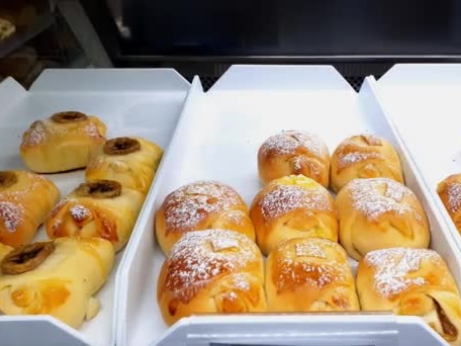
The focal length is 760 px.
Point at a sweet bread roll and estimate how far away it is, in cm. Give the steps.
Location: (211, 276)
Edges: (157, 289), (262, 263)
Size in pixels = √((262 − 157)² + (289 − 263)²) = 108 px
Physical size ≈ 9.2 cm
Depth = focal length × physical size ÷ size in pixels = 760 × 9.2 ÷ 108 = 64.7 cm
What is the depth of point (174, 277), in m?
0.647
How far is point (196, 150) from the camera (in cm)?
91.8
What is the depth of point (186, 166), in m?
0.880
